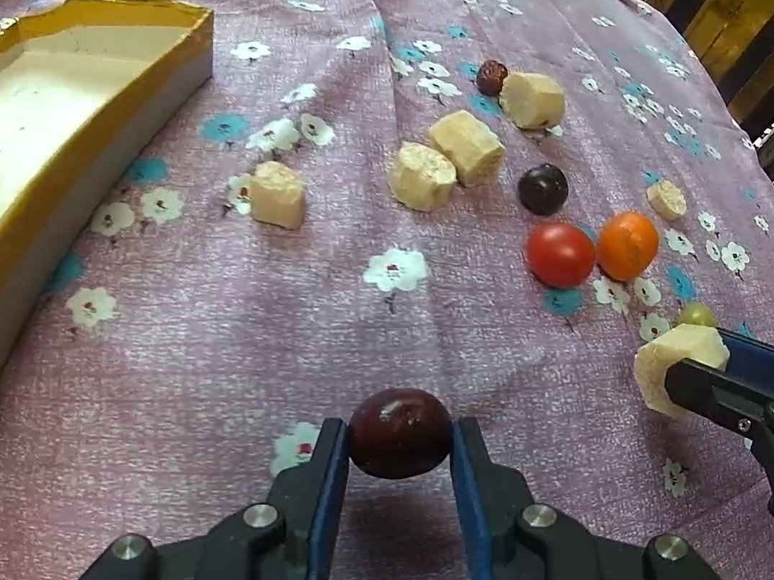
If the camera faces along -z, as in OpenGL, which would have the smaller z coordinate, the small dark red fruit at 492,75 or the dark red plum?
The small dark red fruit.

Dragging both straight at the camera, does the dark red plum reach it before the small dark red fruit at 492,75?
Yes.

